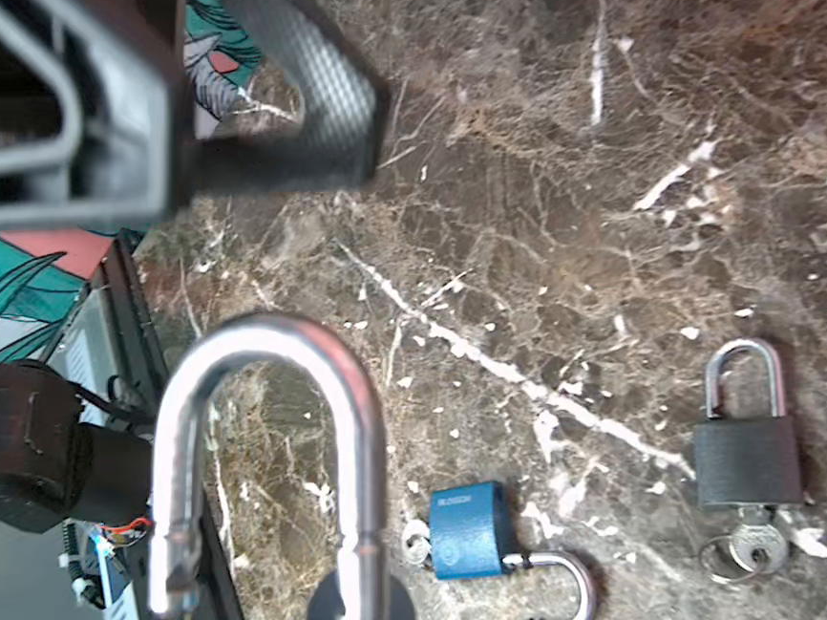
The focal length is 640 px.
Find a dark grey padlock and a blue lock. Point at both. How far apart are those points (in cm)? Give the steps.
Dark grey padlock: pixel (745, 451), depth ~ 22.1 cm
Blue lock: pixel (471, 526), depth ~ 28.1 cm
Gap across the image ~ 9.3 cm
Depth gap = 28.1 - 22.1 = 6.0 cm
Distance = sqrt(gap across the image**2 + depth gap**2) = sqrt(9.3**2 + 6.0**2) = 11.1 cm
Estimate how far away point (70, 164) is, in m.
0.073
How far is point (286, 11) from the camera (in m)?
0.094
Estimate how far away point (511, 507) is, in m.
0.287
